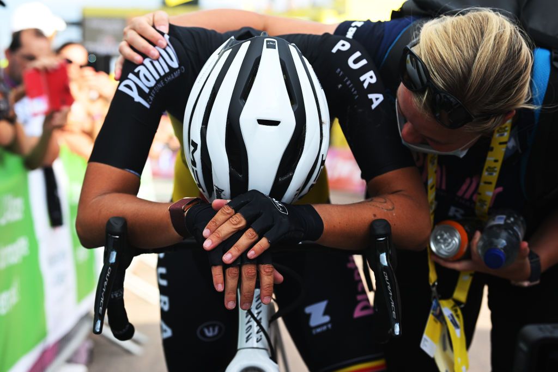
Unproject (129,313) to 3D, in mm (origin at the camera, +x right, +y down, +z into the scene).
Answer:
(-1341, 1148, 5023)

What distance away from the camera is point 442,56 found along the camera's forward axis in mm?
1796

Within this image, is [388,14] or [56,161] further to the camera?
[388,14]

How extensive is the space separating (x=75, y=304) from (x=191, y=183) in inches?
84.2

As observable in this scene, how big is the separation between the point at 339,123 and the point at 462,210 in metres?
0.73

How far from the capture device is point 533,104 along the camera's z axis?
1986mm

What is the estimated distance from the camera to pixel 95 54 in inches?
671

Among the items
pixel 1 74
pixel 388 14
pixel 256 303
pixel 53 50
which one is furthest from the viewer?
pixel 388 14

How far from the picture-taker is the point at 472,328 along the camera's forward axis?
2.68 metres

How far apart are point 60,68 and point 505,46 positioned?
355cm

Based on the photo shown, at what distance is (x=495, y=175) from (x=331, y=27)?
3.19 feet

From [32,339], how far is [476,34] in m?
2.91

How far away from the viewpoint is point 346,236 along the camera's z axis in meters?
1.72

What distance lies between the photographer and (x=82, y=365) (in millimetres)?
3877

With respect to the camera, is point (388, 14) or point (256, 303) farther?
point (388, 14)

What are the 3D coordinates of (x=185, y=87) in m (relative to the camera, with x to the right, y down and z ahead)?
(-0.34, -0.35, 2.03)

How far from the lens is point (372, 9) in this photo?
1370 cm

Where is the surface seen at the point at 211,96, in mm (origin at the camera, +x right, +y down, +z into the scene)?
(-200, -266, 1669)

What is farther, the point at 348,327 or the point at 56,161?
the point at 56,161

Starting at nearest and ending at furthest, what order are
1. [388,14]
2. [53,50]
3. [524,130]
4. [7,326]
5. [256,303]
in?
[256,303] < [524,130] < [7,326] < [53,50] < [388,14]

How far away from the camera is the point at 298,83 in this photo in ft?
5.58

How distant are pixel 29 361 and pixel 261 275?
2.37 metres

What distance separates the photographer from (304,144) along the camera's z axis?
5.50 feet
